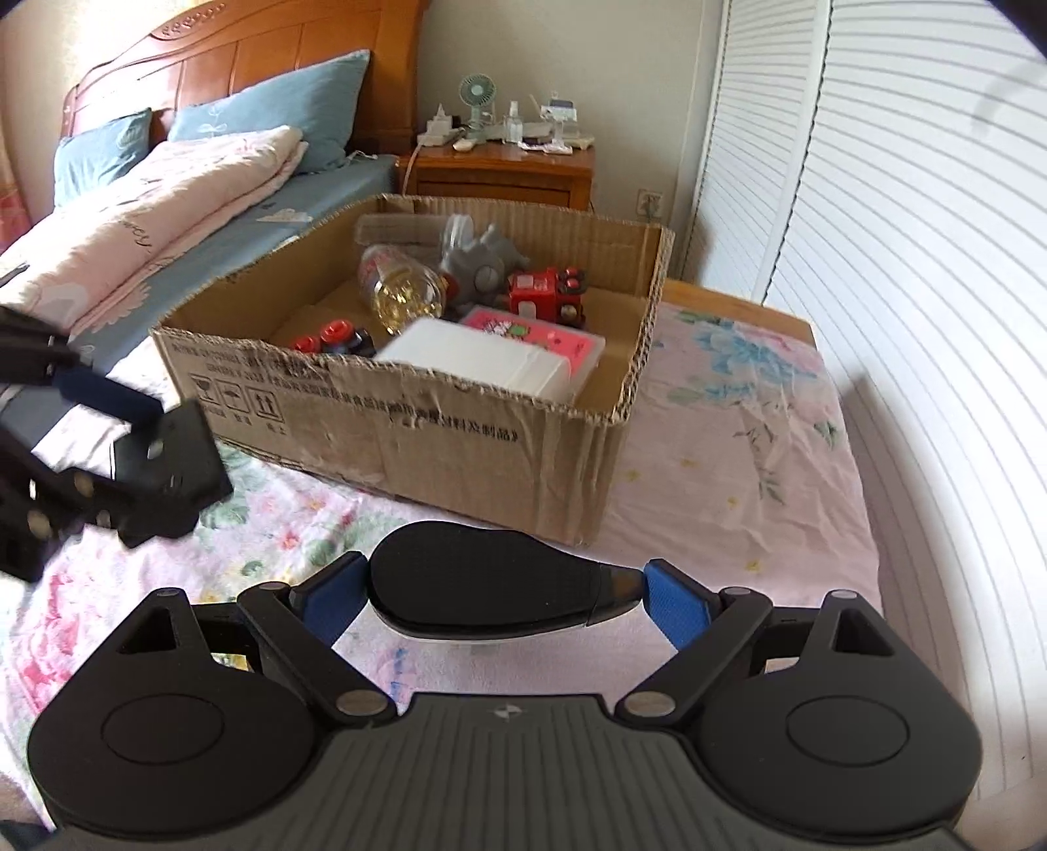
**Measure the black oval case for me, longest side. (in mm)**
79 mm

**Determine the distance from the black oval case seen at (485, 583) to the cardboard box seen at (406, 419). (in mm)**
82 mm

**I need to know which of the cardboard box and the black oval case is farther from the camera.**
the cardboard box

